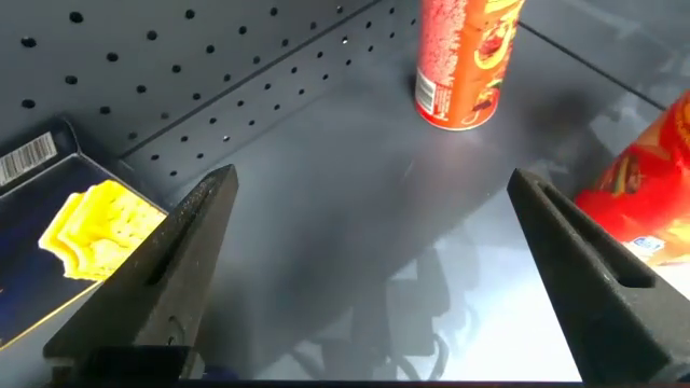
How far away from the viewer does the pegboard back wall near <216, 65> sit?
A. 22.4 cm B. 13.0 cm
A

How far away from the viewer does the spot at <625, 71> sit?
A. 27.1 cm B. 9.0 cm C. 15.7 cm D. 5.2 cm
A

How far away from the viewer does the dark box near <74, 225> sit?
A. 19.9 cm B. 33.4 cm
A

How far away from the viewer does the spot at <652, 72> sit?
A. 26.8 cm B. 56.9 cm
A

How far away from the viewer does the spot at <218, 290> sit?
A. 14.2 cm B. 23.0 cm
B

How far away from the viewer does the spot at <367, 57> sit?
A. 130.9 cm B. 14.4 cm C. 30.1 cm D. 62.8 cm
C

